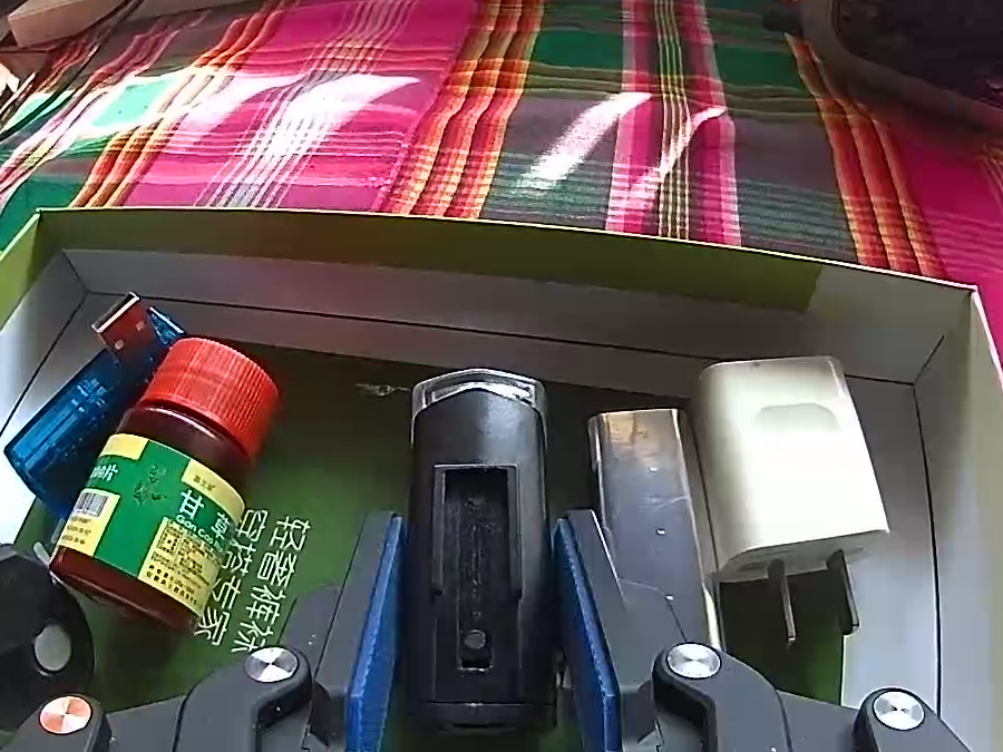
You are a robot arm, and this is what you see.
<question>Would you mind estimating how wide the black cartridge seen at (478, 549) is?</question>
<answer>2.4 cm</answer>
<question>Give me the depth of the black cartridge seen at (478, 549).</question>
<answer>11.2 cm</answer>
